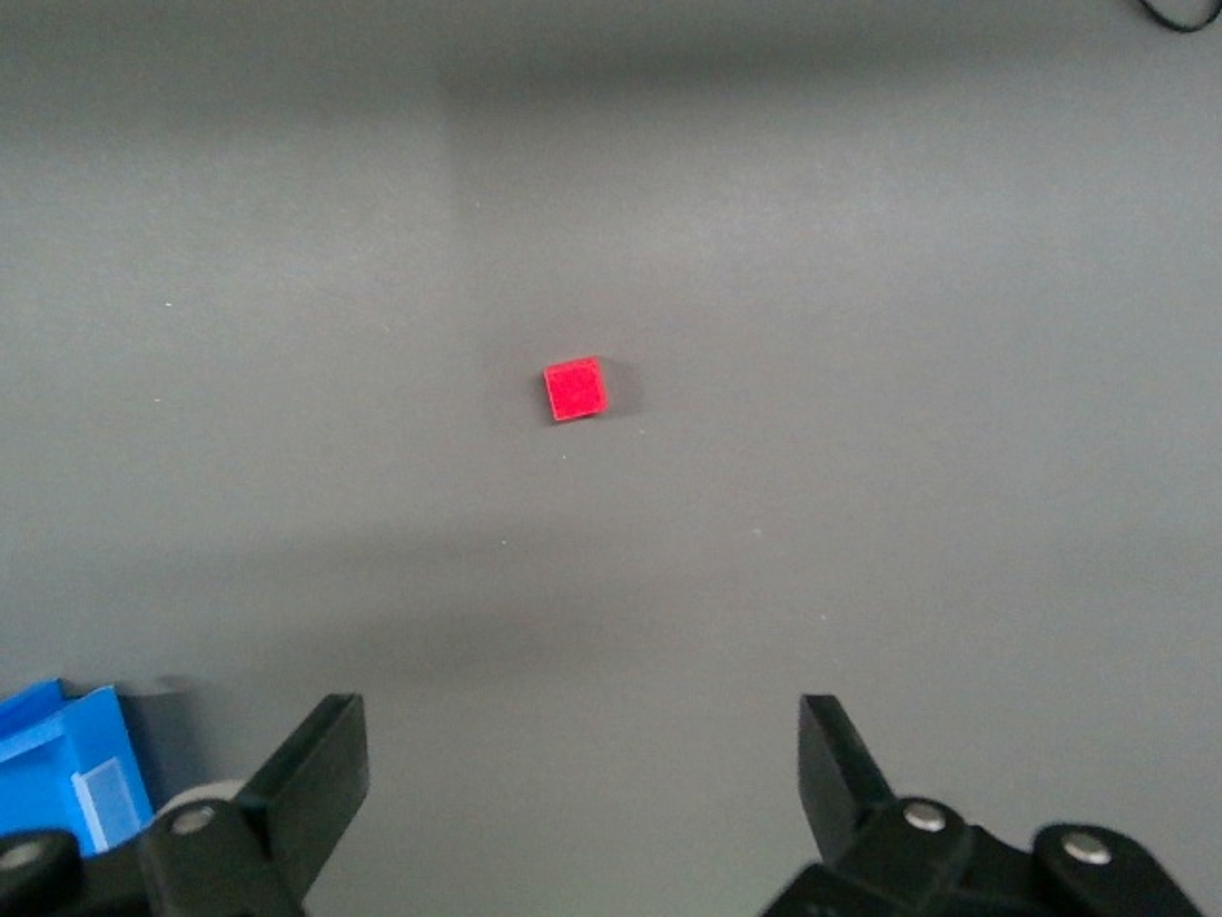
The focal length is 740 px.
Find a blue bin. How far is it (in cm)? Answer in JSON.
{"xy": [58, 767], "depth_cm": 52.0}
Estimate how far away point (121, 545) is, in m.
0.559
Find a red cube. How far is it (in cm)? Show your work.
Pixel: (575, 390)
Edge pixels: (570, 362), (581, 417)
Apparent span = √((581 - 570)² + (417 - 362)²) = 56 px
Real span ≈ 3.9 cm
Depth = focal length · real span / apparent span = 740 · 3.9 / 56 = 51.5 cm
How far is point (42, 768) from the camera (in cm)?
55.0
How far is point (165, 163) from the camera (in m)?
0.509
